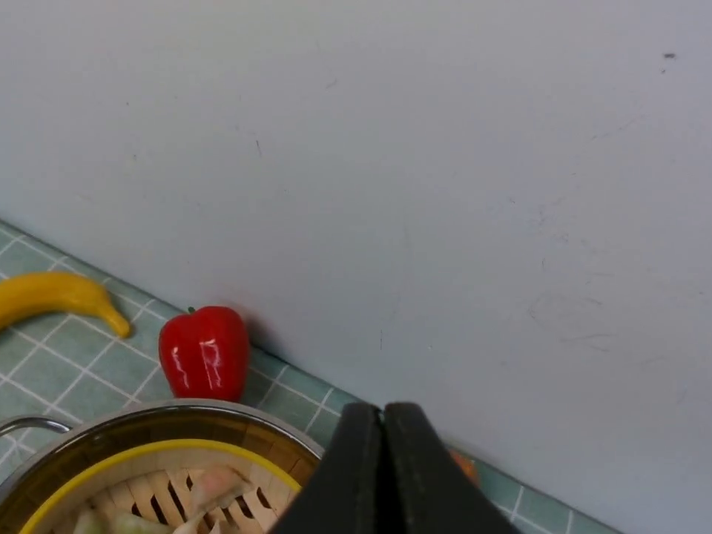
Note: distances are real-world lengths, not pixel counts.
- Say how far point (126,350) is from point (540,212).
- 41.2 centimeters
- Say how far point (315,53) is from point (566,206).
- 16.6 centimeters
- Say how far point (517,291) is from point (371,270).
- 10.6 centimeters
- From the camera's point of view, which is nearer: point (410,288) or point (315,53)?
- point (315,53)
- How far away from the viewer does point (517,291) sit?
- 43.6 centimeters
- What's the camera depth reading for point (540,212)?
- 38.6 centimeters
